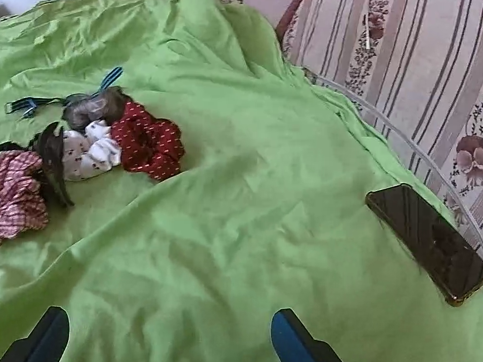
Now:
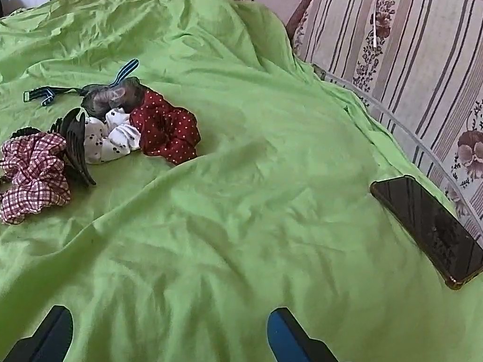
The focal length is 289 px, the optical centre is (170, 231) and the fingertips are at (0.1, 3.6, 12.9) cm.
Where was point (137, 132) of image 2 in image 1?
[118, 147]
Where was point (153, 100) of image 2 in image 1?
[134, 112]
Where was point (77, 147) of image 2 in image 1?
[55, 164]
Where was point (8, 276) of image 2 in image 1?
out of view
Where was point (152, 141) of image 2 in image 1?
[133, 157]
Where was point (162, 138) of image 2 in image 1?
[143, 153]
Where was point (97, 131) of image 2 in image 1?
[76, 146]
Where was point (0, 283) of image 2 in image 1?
out of view
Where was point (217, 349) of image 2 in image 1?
out of view
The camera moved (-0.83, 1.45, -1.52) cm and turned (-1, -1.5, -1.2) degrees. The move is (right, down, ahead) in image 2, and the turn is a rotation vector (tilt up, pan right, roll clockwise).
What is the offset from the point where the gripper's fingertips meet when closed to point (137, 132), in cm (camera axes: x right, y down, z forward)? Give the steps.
Same point in image 1: (118, 147)
Lens distortion: small
Corrected for the turn = (118, 147) rotated by (1, 1.5, 1.2) degrees = (127, 141)
Shift in x = 127 - 137 = -10 px
Pixels from centre = 127 - 170 = -43 px
Depth = (focal length * move right - pixels from centre * move ahead) / shift = (289 * (-0.83) - (-43) * (-1.52)) / (-10) = (-239.87 - 65.36) / (-10) = -305.23 / (-10) = 30.5 cm
Right of the camera ≈ -3.6 cm
Down from the camera ≈ -10.9 cm
Offset = (right, down, depth) - fingertips = (-3.6, -10.9, 30.5) - (0.1, 3.6, 12.9) = (-3.7, -14.5, 17.6) cm
If I closed now, would that point be between the fingertips? no
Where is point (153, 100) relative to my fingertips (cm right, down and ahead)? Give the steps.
Same point in image 1: (134, 112)
Lens distortion: too large to triangulate
Depth ≈ 28.9 cm
Right of the camera ≈ -1.8 cm
Down from the camera ≈ -14.2 cm
Offset = (right, down, depth) - fingertips = (-1.8, -14.2, 28.9) - (0.1, 3.6, 12.9) = (-1.9, -17.8, 16.0) cm
If I closed now, would that point be between the fingertips? no
